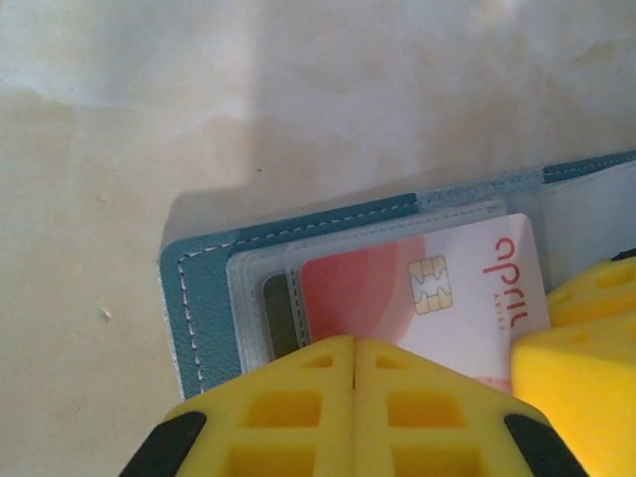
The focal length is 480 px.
Input: Does the open blue-grey wallet near (206, 286) appear on the left or right relative to the tool tip?
Output: left
Input: How far must the end effector move forward until its tips are level with the pink card near (371, 295) (meters)?
Output: 0.009
Input: Find the left/right offset of the pink card near (371, 295) relative to the tips of the gripper. Report lengths in meters. Count left as positive.
Output: -0.003
Input: image from the wrist: is it up or down to get on the open blue-grey wallet near (206, 286)
Output: up
Input: how much up/down does the arm need to go, in the gripper's frame, to face the pink card near (371, 295) straight on
Report lengths in meters. Use signs: + is up.
Output: 0.010
